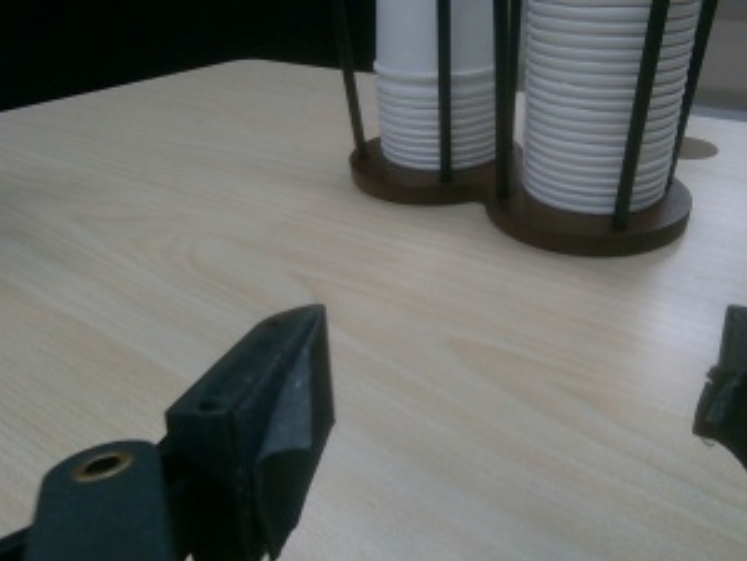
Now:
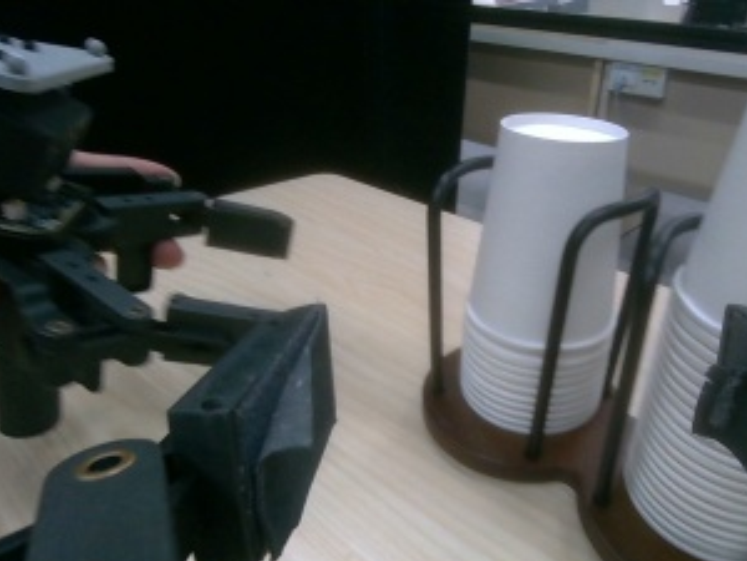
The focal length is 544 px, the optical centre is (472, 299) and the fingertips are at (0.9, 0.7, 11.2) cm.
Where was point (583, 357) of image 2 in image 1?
[474, 87]
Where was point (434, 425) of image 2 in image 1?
[360, 176]
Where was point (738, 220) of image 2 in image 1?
out of view
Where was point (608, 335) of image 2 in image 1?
[492, 66]
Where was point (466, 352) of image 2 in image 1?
[379, 110]
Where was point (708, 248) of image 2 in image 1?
out of view
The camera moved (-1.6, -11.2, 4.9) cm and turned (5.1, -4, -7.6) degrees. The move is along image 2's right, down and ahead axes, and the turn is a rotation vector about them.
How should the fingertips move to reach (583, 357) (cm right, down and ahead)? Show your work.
In image 1: (474, 87)
Lens distortion: small
With the camera's turn undone = (474, 87) rotated by (-5.1, 4, 7.6) degrees = (536, 145)
Parallax in y = 145 - 357 = -212 px
Pixels from centre = 145 - 299 = -154 px
Depth = (focal length × move down - pixels from centre × move ahead) / parallax = (544 × (-11.2) - (-154) × 4.9) / (-212) = (-6092.8 - (-754.6)) / (-212) = -5338.2 / (-212) = 25.2 cm
Right of the camera = (x - centre x) × depth / focal length = (583 - 472) × 25.2 / 544 = 5.1 cm
Down from the camera = (y - centre y) × depth / focal length = (357 - 299) × 25.2 / 544 = 2.7 cm
Offset = (right, down, depth) - fingertips = (5.1, 2.7, 25.2) - (0.9, 0.7, 11.2) = (4.2, 2.0, 14.0) cm
Between the fingers? no
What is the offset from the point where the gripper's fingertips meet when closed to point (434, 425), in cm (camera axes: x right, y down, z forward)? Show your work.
In image 1: (360, 176)
Lens distortion: small
With the camera's turn undone = (360, 176) rotated by (-5.1, 4, 7.6) degrees = (414, 216)
Parallax in y = 216 - 425 = -209 px
Pixels from centre = 216 - 299 = -83 px
Depth = (focal length × move down - pixels from centre × move ahead) / parallax = (544 × (-11.2) - (-83) × 4.9) / (-209) = (-6092.8 - (-406.7)) / (-209) = -5686.1 / (-209) = 27.2 cm
Right of the camera = (x - centre x) × depth / focal length = (434 - 472) × 27.2 / 544 = -1.9 cm
Down from the camera = (y - centre y) × depth / focal length = (425 - 299) × 27.2 / 544 = 6.3 cm
Offset = (right, down, depth) - fingertips = (-1.9, 6.3, 27.2) - (0.9, 0.7, 11.2) = (-2.8, 5.6, 16.0) cm
Between the fingers? no
